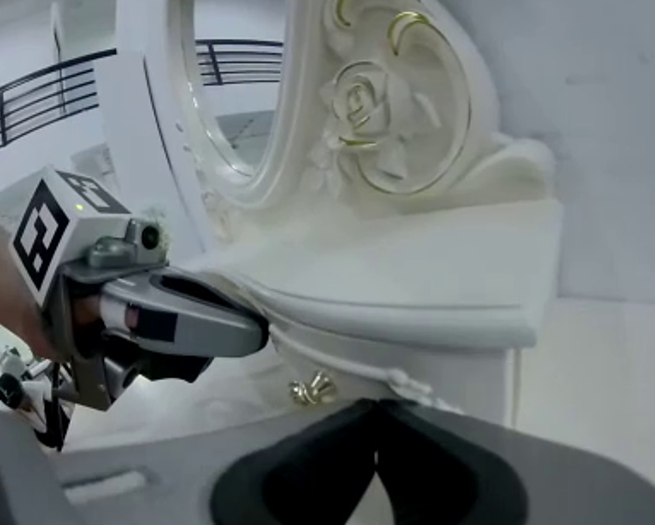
real distance the spot at (x=284, y=313) to the spot at (x=548, y=166): 18.0 cm
real distance the spot at (x=565, y=305) to the spot at (x=382, y=195): 18.2 cm
real distance the spot at (x=515, y=151) to the spot at (x=421, y=134): 6.9 cm
the spot at (x=284, y=313) distance from lens: 13.4 cm
